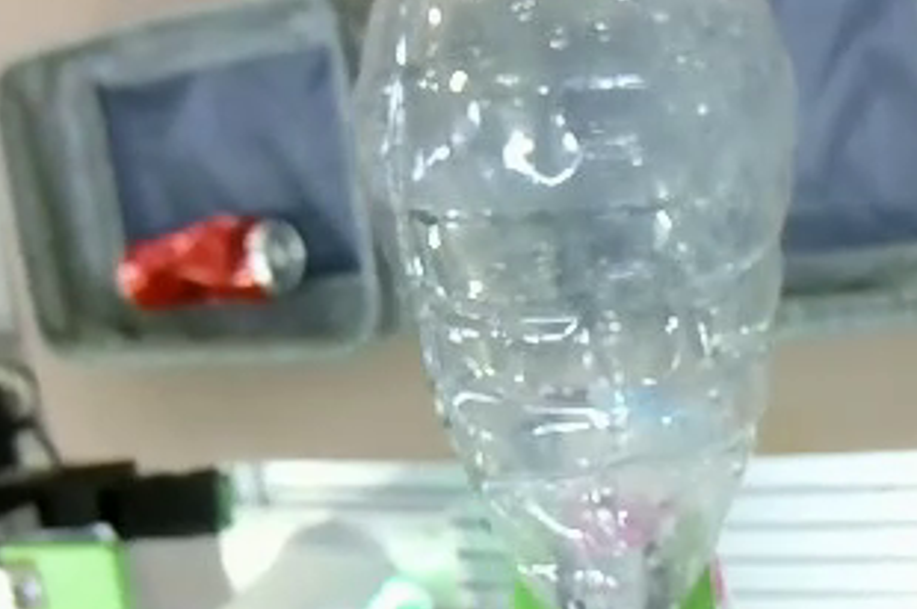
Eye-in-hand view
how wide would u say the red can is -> around 2.1 in
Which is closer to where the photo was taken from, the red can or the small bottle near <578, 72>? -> the small bottle
